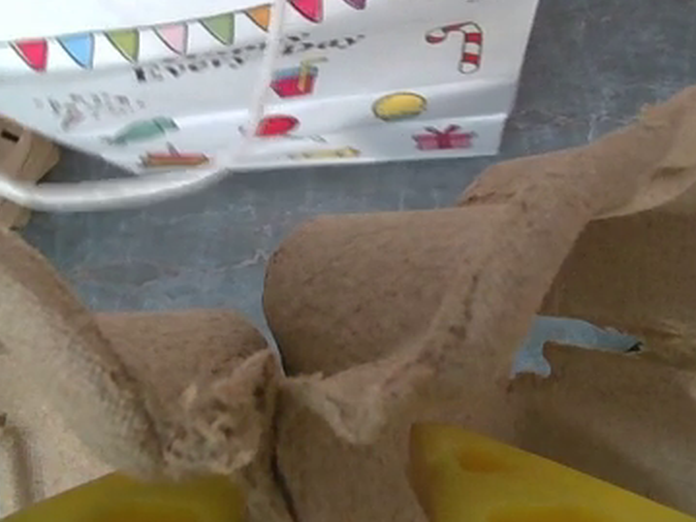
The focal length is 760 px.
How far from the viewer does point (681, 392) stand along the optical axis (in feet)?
0.40

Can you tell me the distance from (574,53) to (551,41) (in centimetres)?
1.5

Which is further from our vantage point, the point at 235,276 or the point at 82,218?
the point at 82,218

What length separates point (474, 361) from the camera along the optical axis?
68mm

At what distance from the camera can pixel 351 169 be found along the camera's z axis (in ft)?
1.48

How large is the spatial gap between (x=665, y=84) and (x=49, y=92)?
0.32 m

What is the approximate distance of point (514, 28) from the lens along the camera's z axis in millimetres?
253

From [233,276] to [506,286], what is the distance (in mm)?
403

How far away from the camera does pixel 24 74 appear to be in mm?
249

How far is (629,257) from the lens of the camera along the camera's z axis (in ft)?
0.39

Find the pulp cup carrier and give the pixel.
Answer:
[555, 278]

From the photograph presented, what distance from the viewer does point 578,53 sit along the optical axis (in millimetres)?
426

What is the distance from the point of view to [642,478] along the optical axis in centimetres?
12.3

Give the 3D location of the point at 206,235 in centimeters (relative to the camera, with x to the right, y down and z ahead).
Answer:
(-8.8, -1.6, 47.2)

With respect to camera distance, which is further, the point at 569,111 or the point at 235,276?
the point at 235,276

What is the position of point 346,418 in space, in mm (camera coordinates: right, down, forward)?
(0, 12, 62)

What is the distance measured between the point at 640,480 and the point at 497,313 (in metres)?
0.07

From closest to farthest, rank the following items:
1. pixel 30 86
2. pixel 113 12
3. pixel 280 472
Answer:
pixel 280 472 < pixel 113 12 < pixel 30 86
